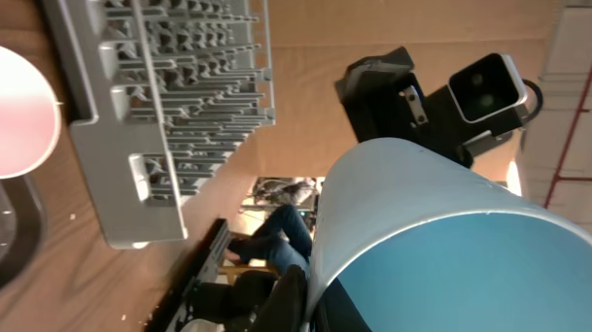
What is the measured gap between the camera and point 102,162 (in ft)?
1.112

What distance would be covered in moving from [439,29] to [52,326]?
0.937m

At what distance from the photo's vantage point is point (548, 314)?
0.272ft

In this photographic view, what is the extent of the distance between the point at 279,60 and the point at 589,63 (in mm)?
2567

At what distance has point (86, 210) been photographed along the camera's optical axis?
0.351 metres

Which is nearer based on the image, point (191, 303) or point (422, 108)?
point (422, 108)

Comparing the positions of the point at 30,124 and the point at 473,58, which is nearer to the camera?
the point at 30,124

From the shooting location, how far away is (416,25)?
0.806 m

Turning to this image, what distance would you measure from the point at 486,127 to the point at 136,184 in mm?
343

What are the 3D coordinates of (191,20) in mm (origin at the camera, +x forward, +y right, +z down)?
(532, -173, -242)

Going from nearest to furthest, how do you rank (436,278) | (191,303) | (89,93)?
(436,278) < (89,93) < (191,303)

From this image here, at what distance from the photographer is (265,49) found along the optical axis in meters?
0.747

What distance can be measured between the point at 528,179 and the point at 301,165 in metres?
2.642

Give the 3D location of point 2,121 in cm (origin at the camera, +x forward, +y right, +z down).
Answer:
(19.2, -17.5, -2.6)

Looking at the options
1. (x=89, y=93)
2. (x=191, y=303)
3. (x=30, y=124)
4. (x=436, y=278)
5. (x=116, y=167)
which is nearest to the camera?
(x=436, y=278)

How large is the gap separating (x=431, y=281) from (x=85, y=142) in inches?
13.85

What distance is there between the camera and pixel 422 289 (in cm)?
11.3

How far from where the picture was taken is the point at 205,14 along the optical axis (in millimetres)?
578

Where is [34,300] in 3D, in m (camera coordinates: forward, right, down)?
(0.294, -0.240, 0.124)

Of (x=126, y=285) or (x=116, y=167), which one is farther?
(x=126, y=285)

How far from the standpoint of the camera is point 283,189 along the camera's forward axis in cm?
342.0

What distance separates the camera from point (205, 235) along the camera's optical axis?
2.136 ft

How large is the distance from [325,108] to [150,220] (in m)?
0.663
